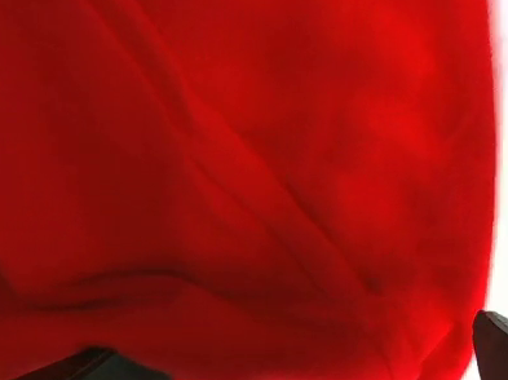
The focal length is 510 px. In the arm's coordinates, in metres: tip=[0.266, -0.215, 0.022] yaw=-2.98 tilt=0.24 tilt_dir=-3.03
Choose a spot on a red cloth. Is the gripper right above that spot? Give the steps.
Red cloth: pixel (207, 163)
Where the gripper would land: (322, 317)
Error right in the image ≈ -0.022 m
Error up in the image ≈ 0.055 m
Image right, in the arm's axes = (cos(yaw), sin(yaw)) = (cos(-2.98), sin(-2.98)) = (-0.987, -0.161)
Image up, in the arm's axes = (-sin(yaw), cos(yaw)) = (0.161, -0.987)
Move = error right * image right + error up * image up = -0.022 * (-0.987, -0.161) + 0.055 * (0.161, -0.987) = (0.031, -0.051) m
Goal = tip + move = (0.266, -0.215) + (0.031, -0.051) = (0.297, -0.266) m
Distance to move = sqrt(0.031^2 + (-0.051)^2) = 0.060 m
Lined up (within 0.02 m)? 0.060 >= 0.02, so no
